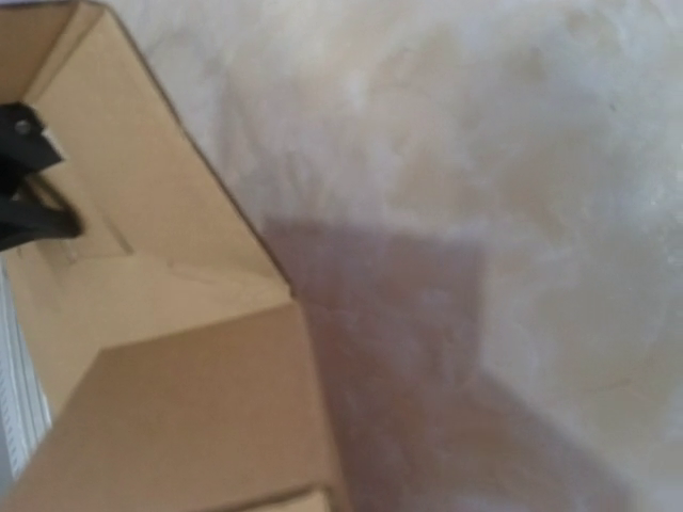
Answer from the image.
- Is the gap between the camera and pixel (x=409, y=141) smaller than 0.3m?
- Yes.
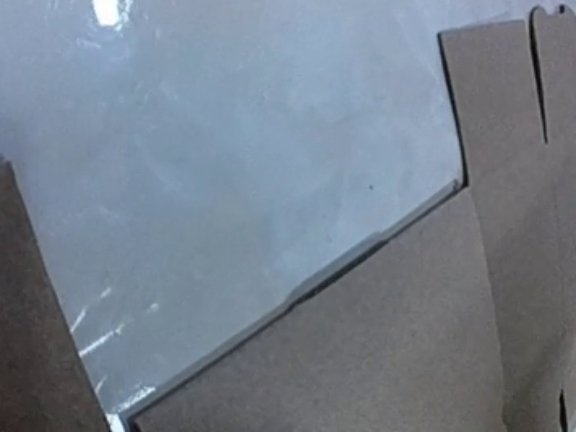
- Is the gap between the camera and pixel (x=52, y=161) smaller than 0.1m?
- Yes.
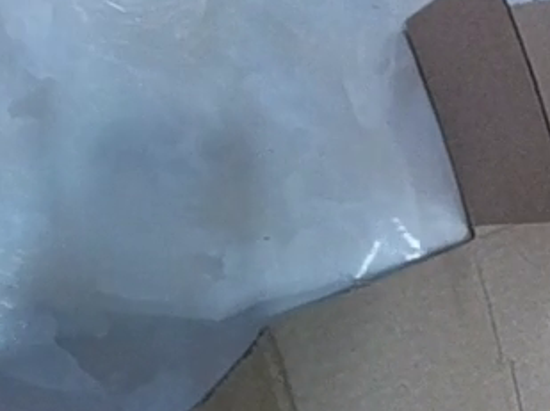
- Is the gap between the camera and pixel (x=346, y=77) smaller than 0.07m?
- No.
